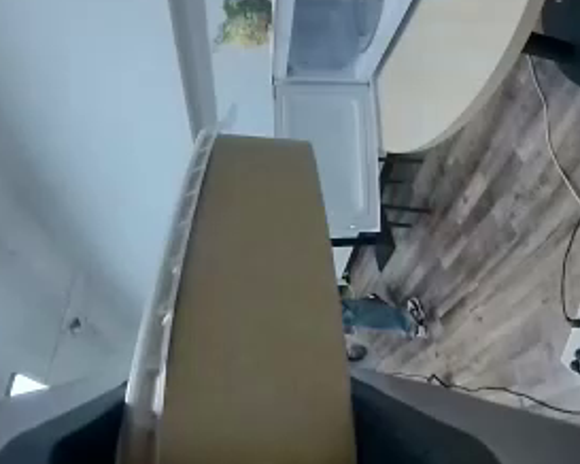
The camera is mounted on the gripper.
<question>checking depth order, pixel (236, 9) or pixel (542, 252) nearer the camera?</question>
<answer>Pixel (236, 9), it seems.</answer>
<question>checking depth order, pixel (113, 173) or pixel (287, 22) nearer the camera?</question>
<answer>Pixel (287, 22), it seems.</answer>
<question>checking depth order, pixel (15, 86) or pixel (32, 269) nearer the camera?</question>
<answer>Pixel (15, 86), it seems.</answer>
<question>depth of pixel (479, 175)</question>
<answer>Roughly 138 centimetres.</answer>
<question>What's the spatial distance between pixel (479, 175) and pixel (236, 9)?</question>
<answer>Close to 131 centimetres.</answer>
